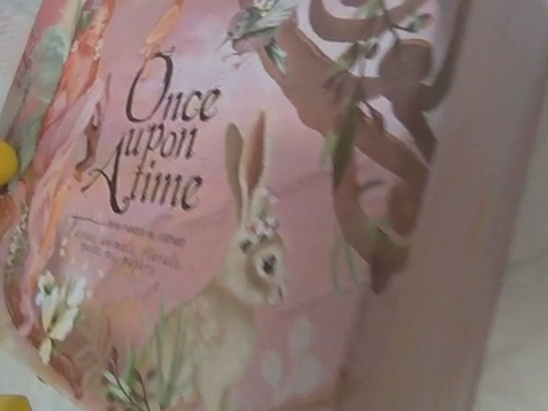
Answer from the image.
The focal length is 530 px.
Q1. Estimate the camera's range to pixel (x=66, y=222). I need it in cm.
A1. 20.3 centimeters

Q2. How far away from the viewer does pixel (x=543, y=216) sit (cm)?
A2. 17.1 centimeters

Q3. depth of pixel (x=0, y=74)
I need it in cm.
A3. 57.1 centimeters

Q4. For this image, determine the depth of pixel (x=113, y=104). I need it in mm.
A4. 203 millimeters

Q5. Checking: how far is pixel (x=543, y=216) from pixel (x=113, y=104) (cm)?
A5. 15.9 centimeters

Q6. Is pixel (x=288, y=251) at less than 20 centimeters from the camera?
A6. Yes

